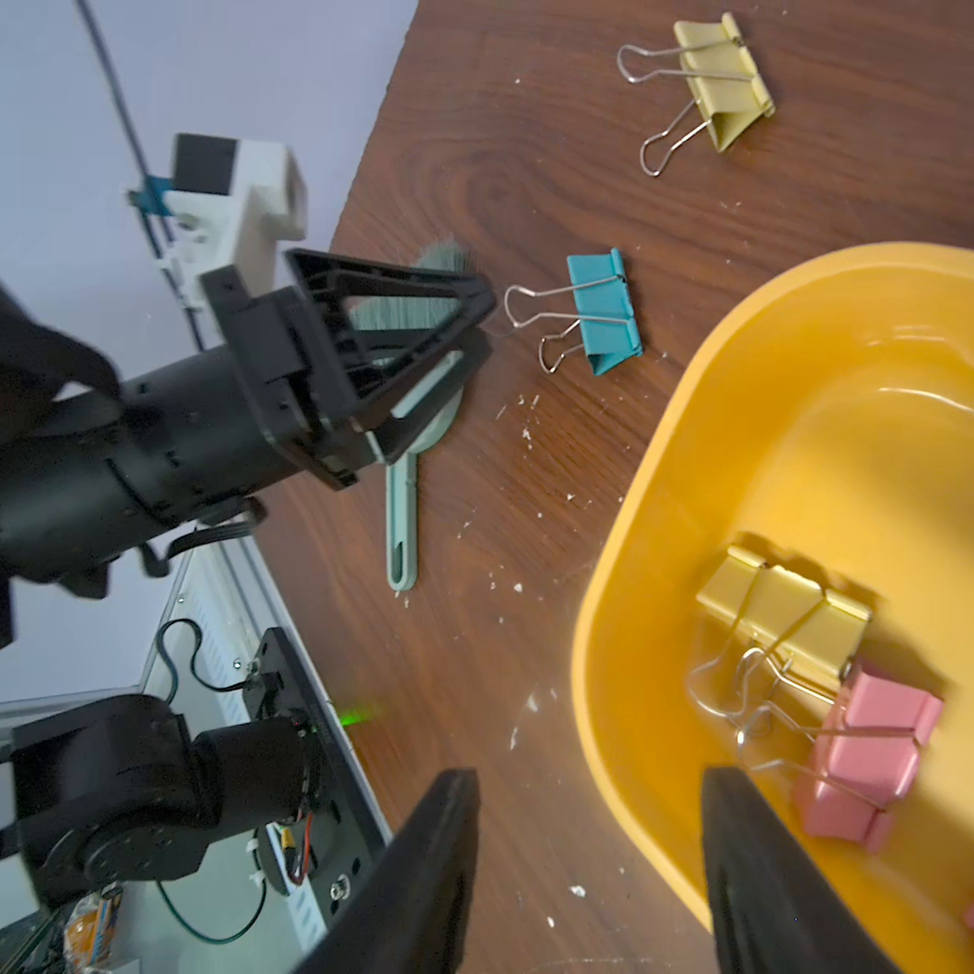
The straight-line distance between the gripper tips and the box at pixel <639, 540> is 3.7 inches.
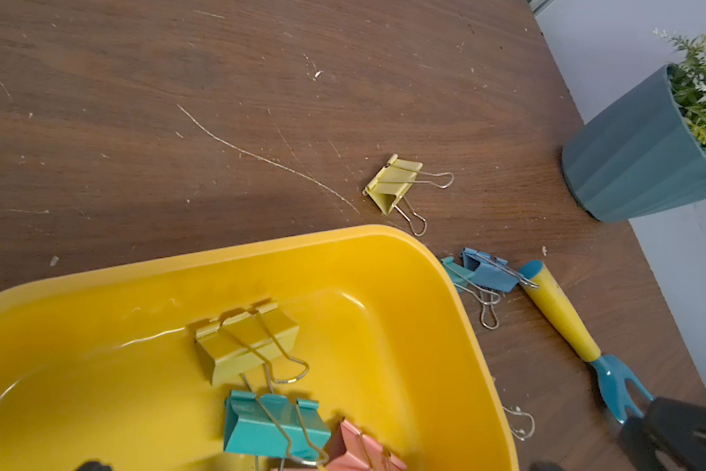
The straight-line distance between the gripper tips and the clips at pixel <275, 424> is 4.9 inches.
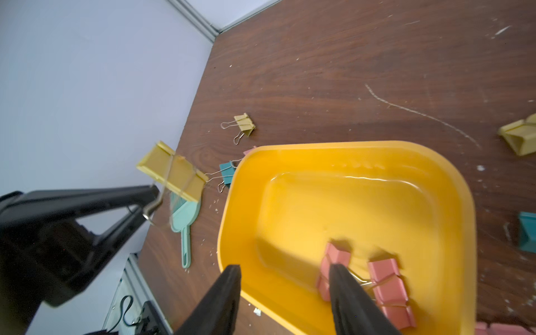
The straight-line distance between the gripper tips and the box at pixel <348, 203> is 6.3 inches.
